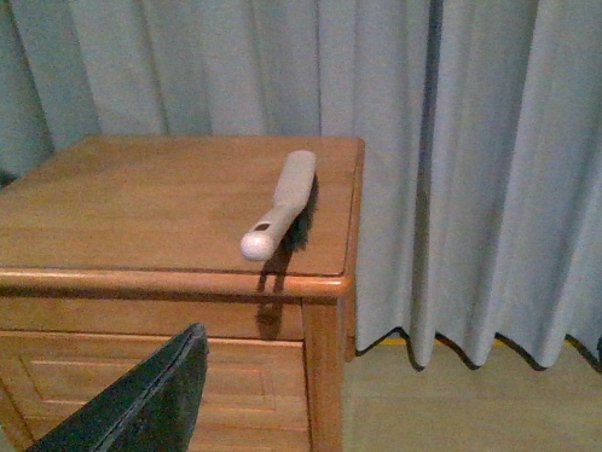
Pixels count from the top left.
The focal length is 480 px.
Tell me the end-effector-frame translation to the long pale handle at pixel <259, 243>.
Left 8.6 cm, down 12.2 cm and forward 24.1 cm
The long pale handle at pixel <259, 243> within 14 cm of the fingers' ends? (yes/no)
No
